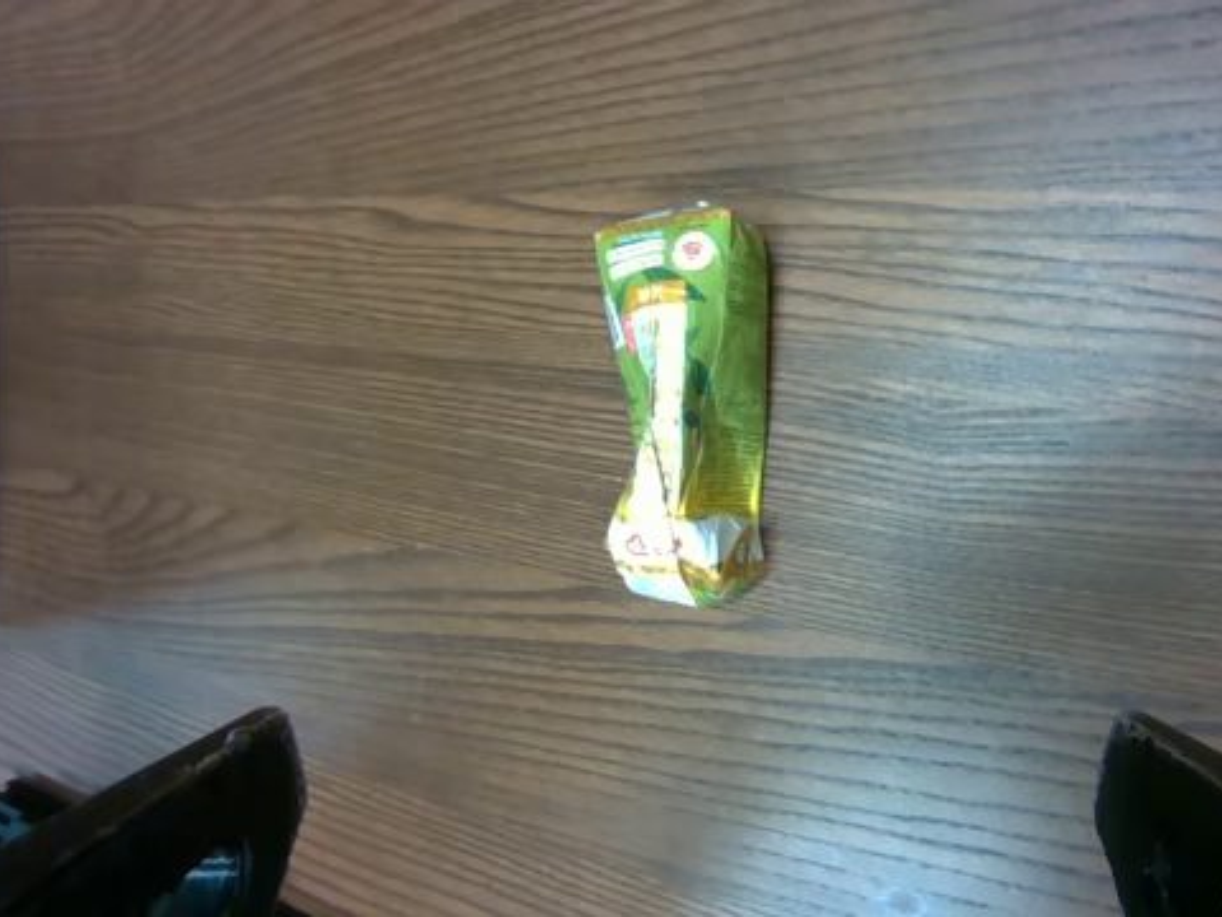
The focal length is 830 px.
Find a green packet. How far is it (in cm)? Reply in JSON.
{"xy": [683, 255], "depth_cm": 28.1}
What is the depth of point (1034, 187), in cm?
27.6
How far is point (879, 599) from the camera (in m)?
0.302
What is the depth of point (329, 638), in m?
0.415
